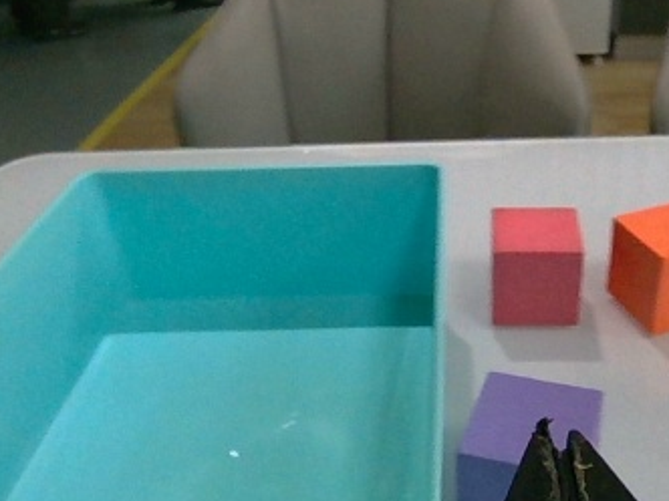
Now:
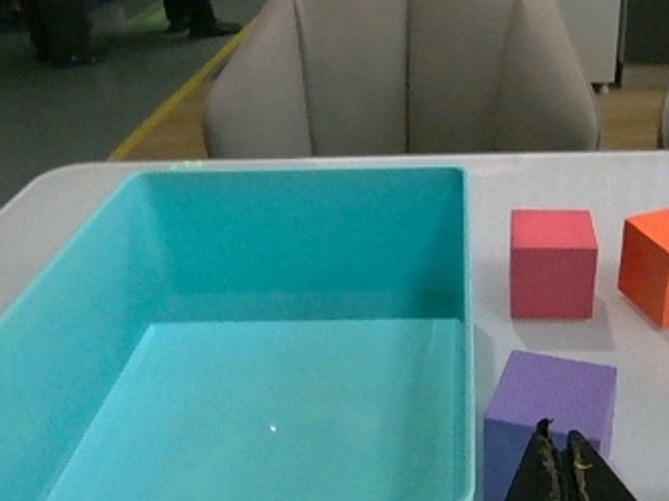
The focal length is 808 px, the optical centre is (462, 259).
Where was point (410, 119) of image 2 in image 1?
[391, 101]
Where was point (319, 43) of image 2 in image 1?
[295, 21]
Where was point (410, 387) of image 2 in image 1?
[382, 404]
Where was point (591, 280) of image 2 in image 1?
[577, 284]
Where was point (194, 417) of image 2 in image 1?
[149, 440]
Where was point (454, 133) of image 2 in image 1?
[436, 116]
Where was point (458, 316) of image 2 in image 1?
[434, 325]
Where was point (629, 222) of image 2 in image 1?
[618, 221]
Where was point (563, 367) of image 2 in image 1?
[544, 391]
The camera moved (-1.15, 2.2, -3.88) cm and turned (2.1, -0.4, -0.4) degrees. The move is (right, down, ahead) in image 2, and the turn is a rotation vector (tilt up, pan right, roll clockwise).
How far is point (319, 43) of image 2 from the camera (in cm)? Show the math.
Match in image 1: (295, 21)
Lens distortion: small
With the camera's turn undone = (295, 21) rotated by (-2.1, 0.4, 0.4) degrees = (304, 52)
Shift in x = 304 − 319 = -15 px
Pixels from centre = 304 − 462 = -158 px
Depth = (focal length × move right − pixels from centre × move ahead) / shift = (808 × (-1.15) − (-158) × (-3.88)) / (-15) = (-929.2 − 613.04) / (-15) = -1542.24 / (-15) = 102.8 cm
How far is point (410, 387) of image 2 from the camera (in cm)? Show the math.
Match in image 1: (382, 404)
Lens distortion: small
With the camera's turn undone = (382, 404) rotated by (-2.1, 0.4, 0.4) degrees = (386, 434)
Shift in y = 434 − 387 = 47 px
Pixels from centre = 434 − 259 = 175 px
Depth = (focal length × move down − pixels from centre × move ahead) / shift = (808 × 2.2 − 175 × (-3.88)) / 47 = (1777.6 − (-679)) / 47 = 2456.6 / 47 = 52.3 cm
